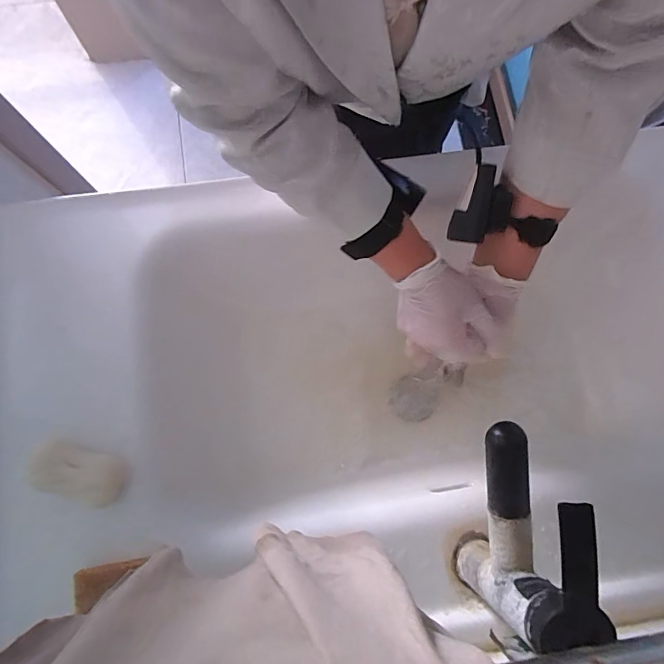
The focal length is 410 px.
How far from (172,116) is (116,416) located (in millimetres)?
1294

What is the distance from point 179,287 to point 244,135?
24.1 cm

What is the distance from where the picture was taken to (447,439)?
545mm

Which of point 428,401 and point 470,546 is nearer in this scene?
point 470,546

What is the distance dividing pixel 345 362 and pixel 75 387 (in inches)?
12.58

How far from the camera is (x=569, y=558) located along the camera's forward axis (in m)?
0.241

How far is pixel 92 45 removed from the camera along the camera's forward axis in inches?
52.05

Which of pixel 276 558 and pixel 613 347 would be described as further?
pixel 613 347

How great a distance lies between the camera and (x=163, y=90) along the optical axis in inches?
56.46

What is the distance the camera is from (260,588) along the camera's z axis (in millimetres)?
243

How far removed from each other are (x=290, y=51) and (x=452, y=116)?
1.197 feet

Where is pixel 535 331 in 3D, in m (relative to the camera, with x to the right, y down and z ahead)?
(0.273, 0.000, 0.556)

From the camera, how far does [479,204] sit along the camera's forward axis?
0.370 m

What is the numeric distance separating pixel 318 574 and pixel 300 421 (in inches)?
12.26

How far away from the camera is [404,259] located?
397mm

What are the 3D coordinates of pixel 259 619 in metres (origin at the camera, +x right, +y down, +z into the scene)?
(-0.037, 0.144, 0.207)

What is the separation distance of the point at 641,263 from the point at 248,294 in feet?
1.642

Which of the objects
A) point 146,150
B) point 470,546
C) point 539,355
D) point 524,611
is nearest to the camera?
point 524,611

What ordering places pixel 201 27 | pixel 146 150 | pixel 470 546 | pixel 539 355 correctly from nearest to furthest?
pixel 201 27 < pixel 470 546 < pixel 539 355 < pixel 146 150

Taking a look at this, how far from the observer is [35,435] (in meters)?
0.396

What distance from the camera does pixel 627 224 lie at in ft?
1.755

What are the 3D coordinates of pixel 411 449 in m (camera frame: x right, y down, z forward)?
(0.105, 0.155, 0.545)

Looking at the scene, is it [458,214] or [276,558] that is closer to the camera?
[276,558]
